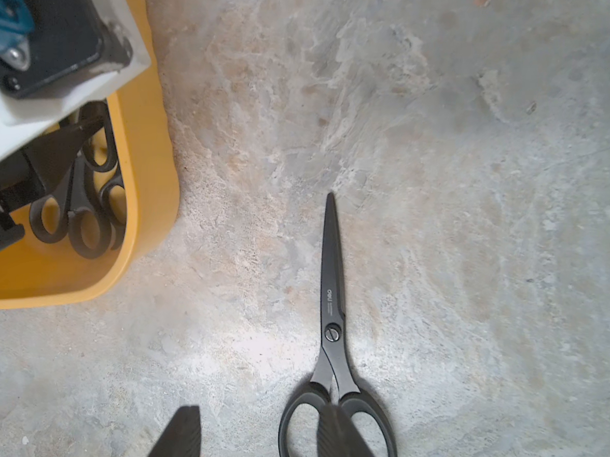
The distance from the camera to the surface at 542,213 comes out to 18.8 cm.
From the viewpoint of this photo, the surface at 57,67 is 8.9 cm away.
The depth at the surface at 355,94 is 19.1 cm.
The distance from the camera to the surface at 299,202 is 20.7 cm.
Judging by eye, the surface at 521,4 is 17.2 cm from the camera.
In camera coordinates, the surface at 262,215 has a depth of 21.3 cm.
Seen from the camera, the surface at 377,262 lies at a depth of 20.7 cm.
